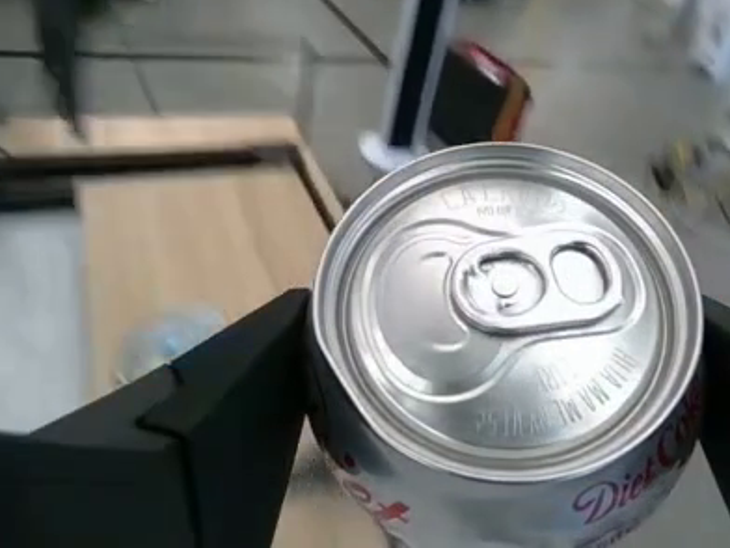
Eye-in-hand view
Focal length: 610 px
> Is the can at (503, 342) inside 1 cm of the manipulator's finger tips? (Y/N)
N
